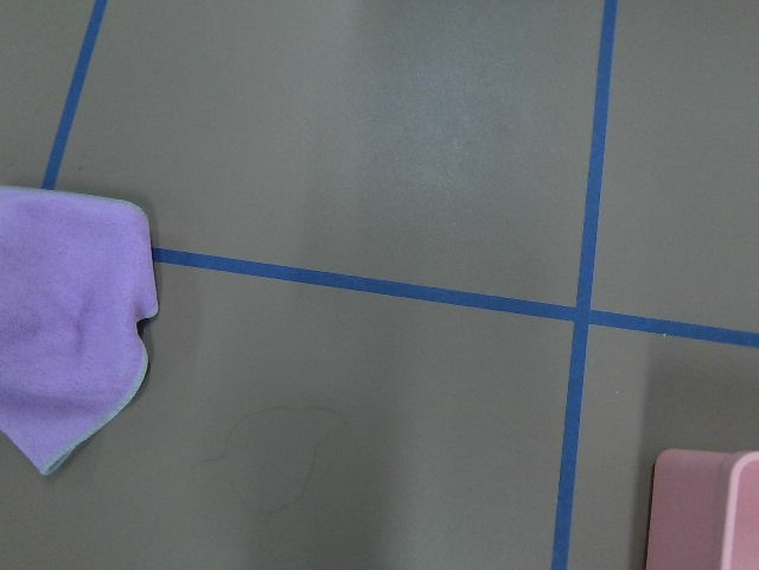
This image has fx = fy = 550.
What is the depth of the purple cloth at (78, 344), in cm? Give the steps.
Real span ≈ 16.7 cm
Edges: (78, 195), (78, 443)
Span in the image = 443 − 195 = 248 px
Distance from the camera = focal length × real span ÷ span in the image = 550 × 16.7 ÷ 248 = 37.0 cm
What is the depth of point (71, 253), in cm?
36.4
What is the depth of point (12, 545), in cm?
36.6
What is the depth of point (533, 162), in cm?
40.1
